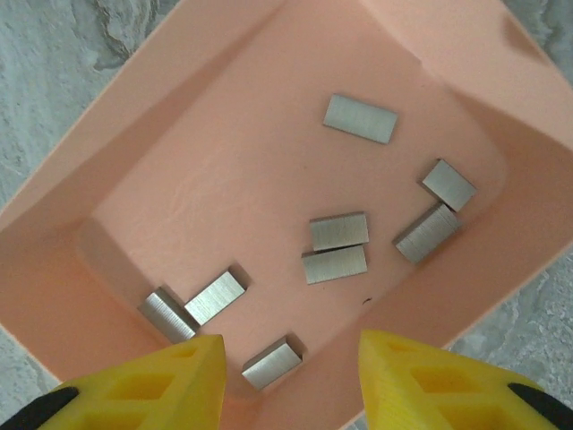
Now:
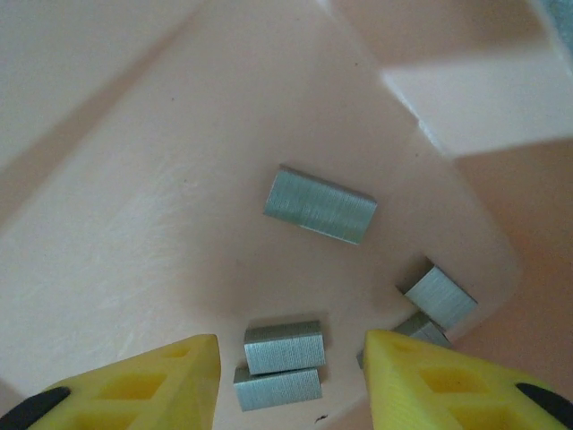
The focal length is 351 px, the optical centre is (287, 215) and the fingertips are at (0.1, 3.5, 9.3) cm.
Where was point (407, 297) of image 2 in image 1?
[424, 184]
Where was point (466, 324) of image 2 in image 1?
[472, 211]
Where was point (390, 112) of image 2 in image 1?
[402, 57]
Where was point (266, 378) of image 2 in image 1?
[325, 253]
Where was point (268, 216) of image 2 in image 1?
[326, 126]
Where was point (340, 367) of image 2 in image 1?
[379, 255]
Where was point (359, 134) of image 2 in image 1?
[383, 72]
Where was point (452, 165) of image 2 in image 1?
[447, 91]
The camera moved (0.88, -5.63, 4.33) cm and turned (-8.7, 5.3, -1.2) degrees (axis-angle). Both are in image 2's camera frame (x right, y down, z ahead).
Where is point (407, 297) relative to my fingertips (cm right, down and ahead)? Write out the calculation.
Match in image 1: (424, 184)
Lens distortion: small
With the camera's turn undone = (424, 184) rotated by (8.7, -5.3, 1.2) degrees = (392, 134)
Disparity in y = 134 − 297 = -163 px
Pixels from centre = 134 − 215 = -81 px
Depth = (focal length × move down − pixels from centre × move ahead) ÷ disparity = (351 × (-5.63) − (-81) × 4.33) ÷ (-163) = (-1976.13 − (-350.73)) ÷ (-163) = -1625.4 ÷ (-163) = 10.0 cm
Right of the camera = (x − centre x) × depth ÷ focal length = (407 − 287) × 10.0 ÷ 351 = 3.4 cm
Down from the camera = (y − centre y) × depth ÷ focal length = (297 − 215) × 10.0 ÷ 351 = 2.3 cm
Offset = (right, down, depth) − fingertips = (3.4, 2.3, 10.0) − (0.1, 3.5, 9.3) = (3.3, -1.2, 0.7) cm
Between the fingers? maybe
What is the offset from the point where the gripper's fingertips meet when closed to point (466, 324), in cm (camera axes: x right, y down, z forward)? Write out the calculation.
Match in image 1: (472, 211)
Lens distortion: small
With the camera's turn undone = (472, 211) rotated by (8.7, -5.3, 1.2) degrees = (435, 162)
Disparity in y = 162 − 324 = -162 px
Pixels from centre = 162 − 215 = -53 px
Depth = (focal length × move down − pixels from centre × move ahead) ÷ disparity = (351 × (-5.63) − (-53) × 4.33) ÷ (-162) = (-1976.13 − (-229.49)) ÷ (-162) = -1746.64 ÷ (-162) = 10.8 cm
Right of the camera = (x − centre x) × depth ÷ focal length = (466 − 287) × 10.8 ÷ 351 = 5.5 cm
Down from the camera = (y − centre y) × depth ÷ focal length = (324 − 215) × 10.8 ÷ 351 = 3.4 cm
Offset = (right, down, depth) − fingertips = (5.5, 3.4, 10.8) − (0.1, 3.5, 9.3) = (5.4, -0.1, 1.5) cm
Between the fingers? no
